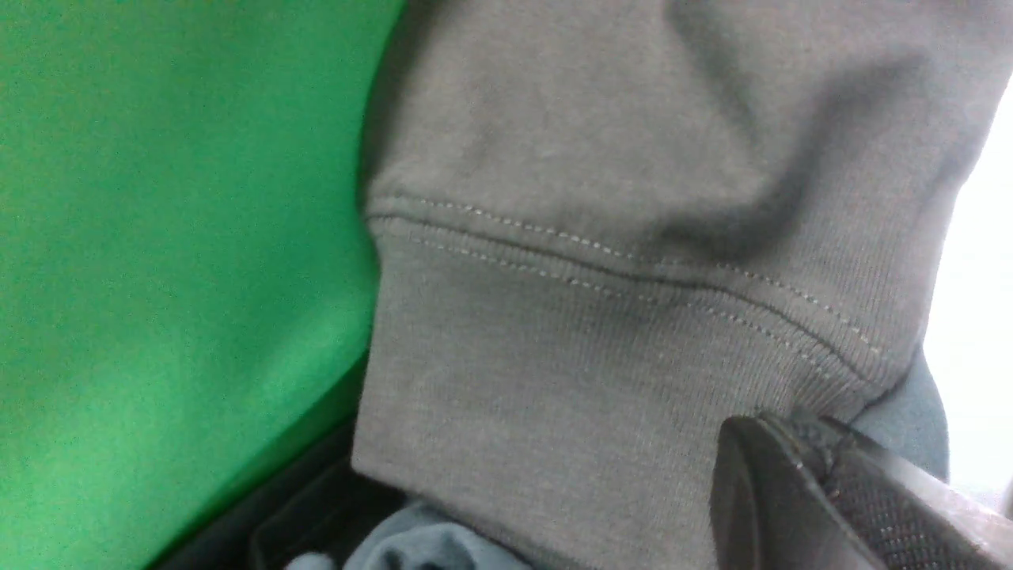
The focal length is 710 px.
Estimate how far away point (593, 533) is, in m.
0.12
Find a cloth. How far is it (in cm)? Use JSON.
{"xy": [666, 171], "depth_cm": 11.9}
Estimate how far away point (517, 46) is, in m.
0.13
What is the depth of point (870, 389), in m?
0.11
